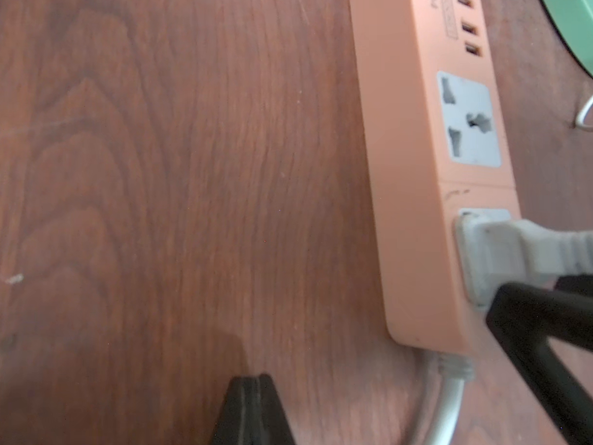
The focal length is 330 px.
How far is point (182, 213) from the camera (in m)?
0.098
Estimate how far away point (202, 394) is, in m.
0.092
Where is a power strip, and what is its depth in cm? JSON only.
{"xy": [440, 168], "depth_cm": 11.1}
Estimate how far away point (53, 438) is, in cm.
7.6
